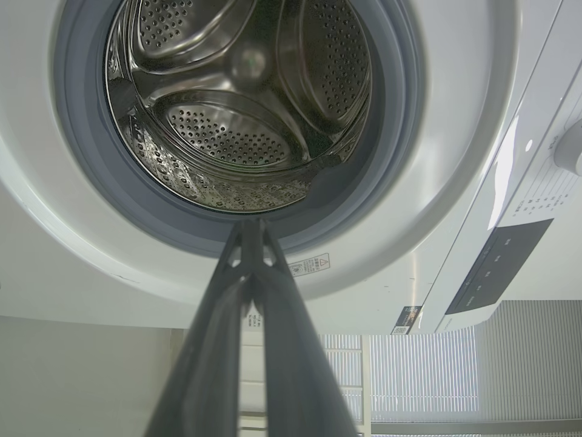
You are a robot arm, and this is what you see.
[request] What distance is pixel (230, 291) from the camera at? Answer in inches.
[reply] 3 inches
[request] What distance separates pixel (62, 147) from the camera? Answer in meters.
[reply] 0.28 meters
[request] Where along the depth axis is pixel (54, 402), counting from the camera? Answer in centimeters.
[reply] 66 centimeters
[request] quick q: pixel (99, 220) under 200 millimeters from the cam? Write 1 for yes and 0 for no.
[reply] 0
